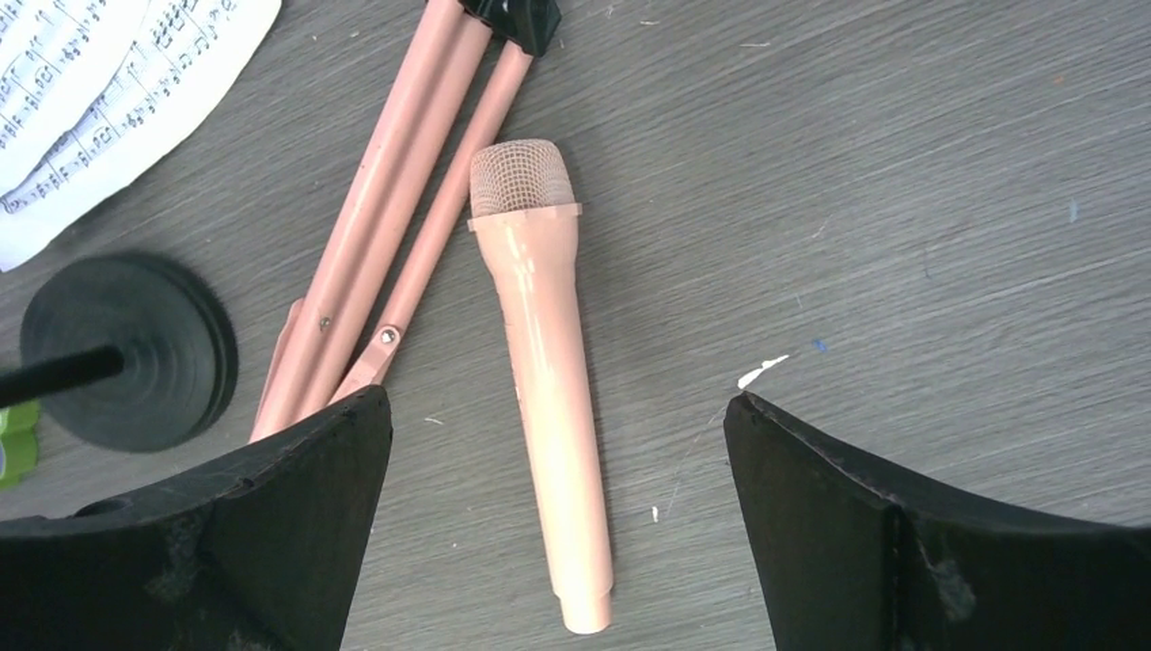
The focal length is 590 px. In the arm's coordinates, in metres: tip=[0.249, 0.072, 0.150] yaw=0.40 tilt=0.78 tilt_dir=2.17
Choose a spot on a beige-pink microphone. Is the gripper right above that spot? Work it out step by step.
Beige-pink microphone: at (525, 209)
Going straight down, the gripper lands at: (618, 337)
Error right in the image ≈ -0.032 m
Error up in the image ≈ 0.057 m
Image right, in the arm's axes = (cos(yaw), sin(yaw)) = (cos(0.40), sin(0.40)) = (0.921, 0.389)
Image up, in the arm's axes = (-sin(yaw), cos(yaw)) = (-0.389, 0.921)
Move = error right × image right + error up × image up = -0.032 × (0.921, 0.389) + 0.057 × (-0.389, 0.921) = (-0.052, 0.040) m
New position = tip + move = (0.249, 0.072) + (-0.052, 0.040) = (0.197, 0.112) m
Length of the move = √((-0.052)² + 0.040²) = 0.066 m
Lined up (within 0.02 m)? 0.066 ≥ 0.02, so no
